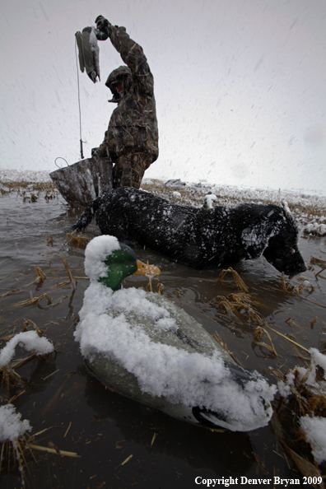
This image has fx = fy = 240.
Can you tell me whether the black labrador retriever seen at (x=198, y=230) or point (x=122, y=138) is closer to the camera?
Of the black labrador retriever seen at (x=198, y=230) and point (x=122, y=138), the one in front from the camera's view is the black labrador retriever seen at (x=198, y=230).
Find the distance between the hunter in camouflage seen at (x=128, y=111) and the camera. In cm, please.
From where the picture was taken, the hunter in camouflage seen at (x=128, y=111) is about 199.9cm away.
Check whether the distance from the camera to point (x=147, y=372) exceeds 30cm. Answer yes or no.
Yes
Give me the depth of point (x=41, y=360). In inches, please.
In this image, the depth of point (x=41, y=360) is roughly 25.0in.
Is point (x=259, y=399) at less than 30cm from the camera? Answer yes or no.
No
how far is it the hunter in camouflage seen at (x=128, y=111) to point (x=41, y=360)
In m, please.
A straight line from the hunter in camouflage seen at (x=128, y=111) to point (x=41, y=360) would be 1.978m long.
